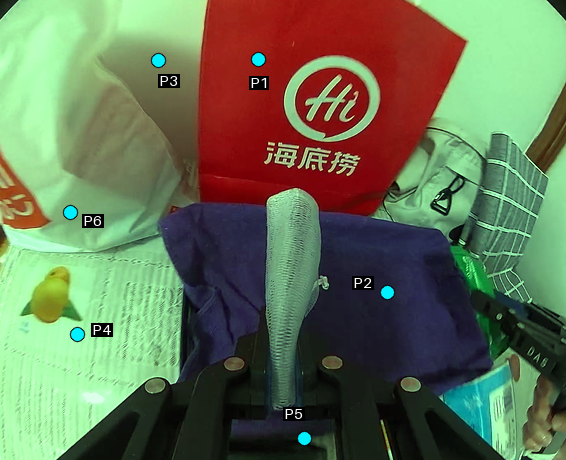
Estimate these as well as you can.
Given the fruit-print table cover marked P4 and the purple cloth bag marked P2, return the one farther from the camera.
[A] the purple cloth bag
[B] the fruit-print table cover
[A] the purple cloth bag
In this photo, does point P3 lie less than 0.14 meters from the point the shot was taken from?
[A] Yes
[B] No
[B] No
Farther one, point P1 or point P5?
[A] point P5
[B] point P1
[B] point P1
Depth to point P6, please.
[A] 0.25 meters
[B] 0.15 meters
[B] 0.15 meters
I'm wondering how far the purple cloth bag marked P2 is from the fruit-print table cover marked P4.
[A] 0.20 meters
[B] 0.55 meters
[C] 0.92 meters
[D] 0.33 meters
[D] 0.33 meters
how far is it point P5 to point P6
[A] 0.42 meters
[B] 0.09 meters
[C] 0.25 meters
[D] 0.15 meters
[C] 0.25 meters
